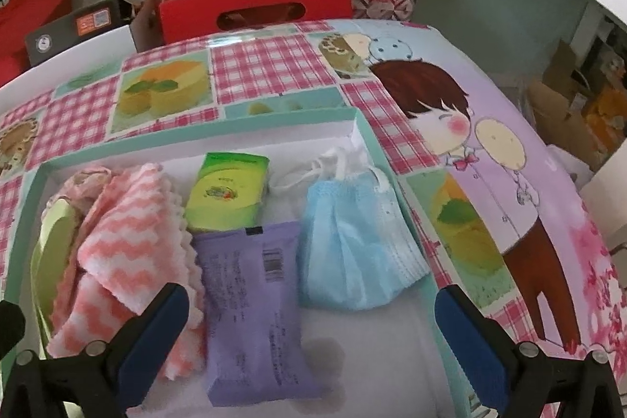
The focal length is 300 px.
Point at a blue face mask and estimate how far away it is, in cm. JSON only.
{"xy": [358, 251], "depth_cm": 15.6}
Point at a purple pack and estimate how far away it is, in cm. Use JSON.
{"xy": [256, 362], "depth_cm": 13.0}
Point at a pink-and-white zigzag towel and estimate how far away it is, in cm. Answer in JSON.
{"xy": [133, 240], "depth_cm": 13.0}
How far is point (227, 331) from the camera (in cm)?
14.1
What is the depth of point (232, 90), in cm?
27.6
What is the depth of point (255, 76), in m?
0.290
